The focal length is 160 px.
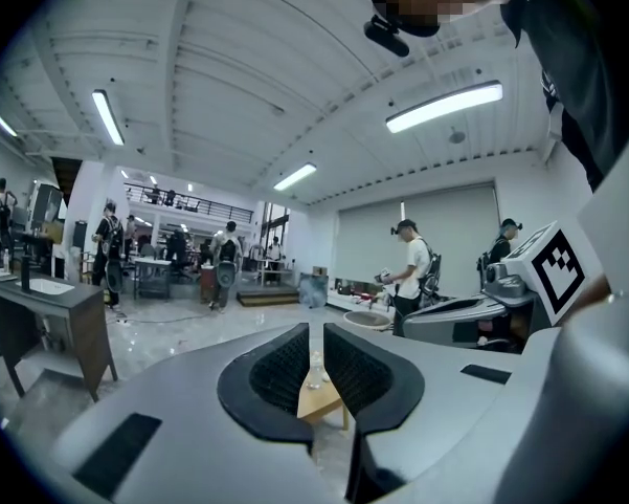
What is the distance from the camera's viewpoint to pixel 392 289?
9.038 ft

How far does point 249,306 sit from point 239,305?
0.751ft

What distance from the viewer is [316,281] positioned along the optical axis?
3654 millimetres

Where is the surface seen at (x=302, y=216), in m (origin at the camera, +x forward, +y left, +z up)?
(4.870, 0.359, 1.117)

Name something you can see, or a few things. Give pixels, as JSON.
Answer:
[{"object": "table", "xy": [319, 399]}]

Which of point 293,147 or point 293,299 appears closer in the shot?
point 293,147

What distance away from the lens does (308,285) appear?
3656 mm

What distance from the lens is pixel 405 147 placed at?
185.9 cm

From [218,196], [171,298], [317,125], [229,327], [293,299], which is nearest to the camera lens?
[317,125]

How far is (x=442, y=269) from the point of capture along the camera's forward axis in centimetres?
230.5

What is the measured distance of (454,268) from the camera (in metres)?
2.15

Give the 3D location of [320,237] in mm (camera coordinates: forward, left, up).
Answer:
(4223, -169, 393)

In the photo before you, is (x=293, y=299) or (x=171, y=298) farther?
(x=293, y=299)

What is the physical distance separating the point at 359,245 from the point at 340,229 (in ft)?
2.27

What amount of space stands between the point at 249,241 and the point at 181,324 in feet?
15.54

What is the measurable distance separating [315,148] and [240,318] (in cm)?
302.9

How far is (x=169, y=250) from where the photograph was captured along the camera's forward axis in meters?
2.90

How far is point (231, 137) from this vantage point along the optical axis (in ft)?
6.31
